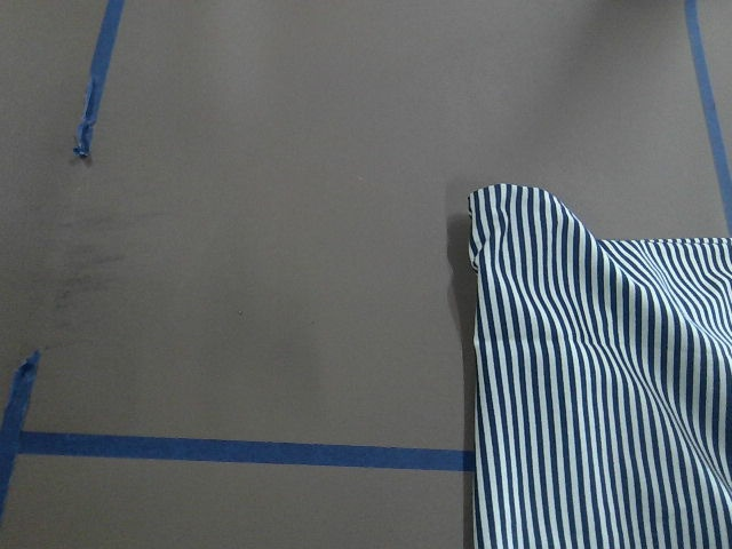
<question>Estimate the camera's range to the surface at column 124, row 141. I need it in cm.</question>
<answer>around 30.0 centimetres</answer>
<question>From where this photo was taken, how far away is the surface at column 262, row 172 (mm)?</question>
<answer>around 305 millimetres</answer>
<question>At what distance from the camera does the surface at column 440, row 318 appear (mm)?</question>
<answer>around 293 millimetres</answer>
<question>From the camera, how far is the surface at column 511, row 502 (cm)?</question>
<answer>around 26.2 centimetres</answer>
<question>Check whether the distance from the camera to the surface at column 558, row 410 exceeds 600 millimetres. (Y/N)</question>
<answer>N</answer>
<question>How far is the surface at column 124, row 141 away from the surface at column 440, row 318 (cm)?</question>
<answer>around 20.4 centimetres</answer>
